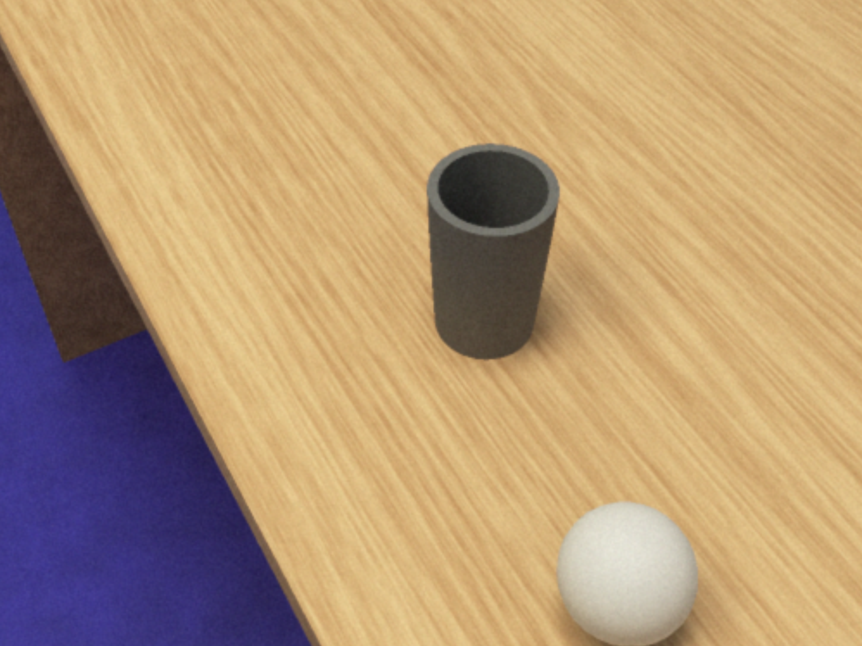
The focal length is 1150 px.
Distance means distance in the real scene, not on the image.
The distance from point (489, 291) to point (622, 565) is 14 centimeters.
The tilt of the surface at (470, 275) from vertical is 3°.
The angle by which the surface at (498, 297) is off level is 87°.
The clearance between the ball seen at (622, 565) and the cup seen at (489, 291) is 11 centimeters.
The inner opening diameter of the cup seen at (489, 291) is 5 centimeters.
